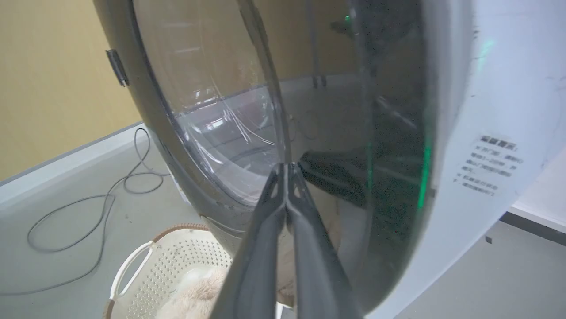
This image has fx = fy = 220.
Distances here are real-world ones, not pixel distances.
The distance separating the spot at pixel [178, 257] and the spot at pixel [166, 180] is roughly 0.384 m.
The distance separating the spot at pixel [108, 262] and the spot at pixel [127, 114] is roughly 0.663 m.
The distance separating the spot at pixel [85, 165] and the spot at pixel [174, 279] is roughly 0.698 m.
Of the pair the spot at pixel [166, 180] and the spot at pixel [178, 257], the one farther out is the spot at pixel [166, 180].
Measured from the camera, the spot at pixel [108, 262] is 0.566 m away.
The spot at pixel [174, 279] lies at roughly 0.516 m from the camera.
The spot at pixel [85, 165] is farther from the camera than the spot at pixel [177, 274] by 0.342 m.
